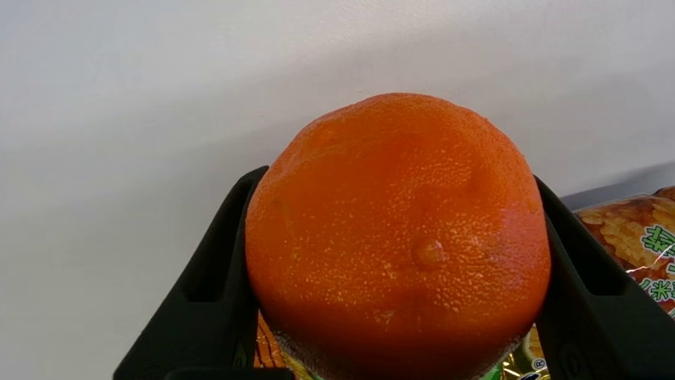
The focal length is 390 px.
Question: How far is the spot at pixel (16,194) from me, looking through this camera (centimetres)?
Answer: Somewhere near 19.7 centimetres.

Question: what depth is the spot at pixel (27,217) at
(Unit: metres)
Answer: Roughly 0.200 metres from the viewpoint.

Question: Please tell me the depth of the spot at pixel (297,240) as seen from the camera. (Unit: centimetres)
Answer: The camera is 7.4 centimetres from the spot at pixel (297,240).

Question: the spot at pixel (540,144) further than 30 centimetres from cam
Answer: No.

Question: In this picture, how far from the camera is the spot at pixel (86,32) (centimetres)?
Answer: I'd say 17.0 centimetres.

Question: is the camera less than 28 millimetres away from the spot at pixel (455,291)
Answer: No.

